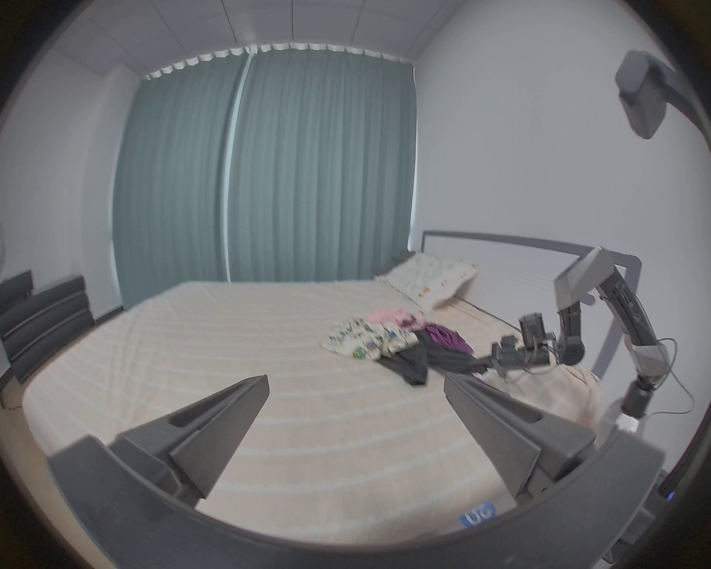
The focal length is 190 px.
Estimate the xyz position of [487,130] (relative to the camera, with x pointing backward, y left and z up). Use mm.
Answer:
(-804, -794, 917)

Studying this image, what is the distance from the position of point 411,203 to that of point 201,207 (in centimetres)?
203.1

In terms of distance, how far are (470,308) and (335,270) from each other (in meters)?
1.218

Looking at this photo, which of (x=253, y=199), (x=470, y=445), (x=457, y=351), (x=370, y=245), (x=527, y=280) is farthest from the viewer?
(x=370, y=245)

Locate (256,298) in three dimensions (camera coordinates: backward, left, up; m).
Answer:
(-1.068, 0.588, -0.082)

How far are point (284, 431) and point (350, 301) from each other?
2.703 ft

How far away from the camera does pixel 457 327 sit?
82.7 cm

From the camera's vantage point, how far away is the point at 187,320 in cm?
70.0

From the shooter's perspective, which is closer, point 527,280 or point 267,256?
point 527,280

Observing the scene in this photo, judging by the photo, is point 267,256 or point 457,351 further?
point 267,256

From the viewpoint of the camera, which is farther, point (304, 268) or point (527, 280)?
point (304, 268)

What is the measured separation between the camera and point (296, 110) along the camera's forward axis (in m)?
1.350

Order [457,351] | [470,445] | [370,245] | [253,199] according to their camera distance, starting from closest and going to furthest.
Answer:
1. [470,445]
2. [457,351]
3. [253,199]
4. [370,245]

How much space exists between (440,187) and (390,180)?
21.52 inches

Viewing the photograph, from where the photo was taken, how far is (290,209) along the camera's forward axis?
160.4cm

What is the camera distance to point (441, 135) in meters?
1.240

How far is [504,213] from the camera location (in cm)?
81.4

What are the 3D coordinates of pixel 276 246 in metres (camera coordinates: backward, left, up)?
(-1.669, 0.717, 0.346)

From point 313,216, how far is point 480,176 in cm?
134.9

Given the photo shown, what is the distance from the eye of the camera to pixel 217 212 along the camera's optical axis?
57.08 inches

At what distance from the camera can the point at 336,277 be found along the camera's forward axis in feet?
6.096

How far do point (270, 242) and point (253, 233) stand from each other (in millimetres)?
175

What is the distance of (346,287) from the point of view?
137.0 cm
